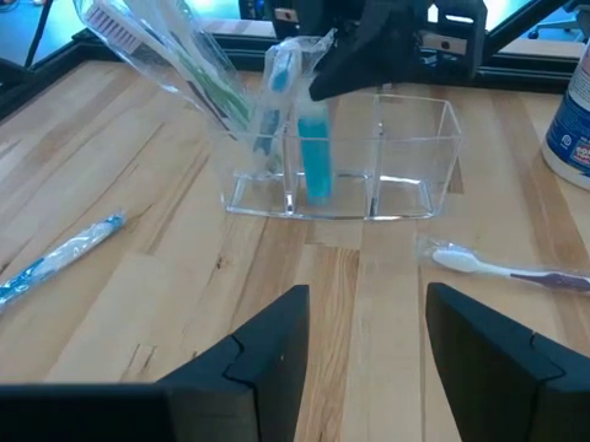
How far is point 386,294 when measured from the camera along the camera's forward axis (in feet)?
0.894

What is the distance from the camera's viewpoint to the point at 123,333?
264mm

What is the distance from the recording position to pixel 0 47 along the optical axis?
2.798 m

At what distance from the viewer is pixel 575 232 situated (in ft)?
0.991

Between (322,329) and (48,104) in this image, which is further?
(48,104)

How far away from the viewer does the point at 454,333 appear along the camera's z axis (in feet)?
0.272

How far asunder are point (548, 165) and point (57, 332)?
16.67 inches

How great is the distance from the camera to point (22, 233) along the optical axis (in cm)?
33.4

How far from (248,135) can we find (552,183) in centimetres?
27.9

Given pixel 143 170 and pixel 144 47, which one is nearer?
pixel 144 47

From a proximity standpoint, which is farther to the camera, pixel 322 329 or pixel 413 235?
pixel 413 235

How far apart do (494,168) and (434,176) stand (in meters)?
0.063

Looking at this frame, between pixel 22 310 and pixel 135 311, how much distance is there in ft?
0.246

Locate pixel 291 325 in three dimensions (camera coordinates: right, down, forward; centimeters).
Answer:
(0.0, 2.1, 7.8)

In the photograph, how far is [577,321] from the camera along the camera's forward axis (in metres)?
0.246

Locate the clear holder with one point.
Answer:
(346, 155)

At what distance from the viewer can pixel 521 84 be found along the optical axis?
469mm

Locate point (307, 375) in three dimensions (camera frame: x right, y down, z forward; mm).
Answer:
(8, 92, 236)
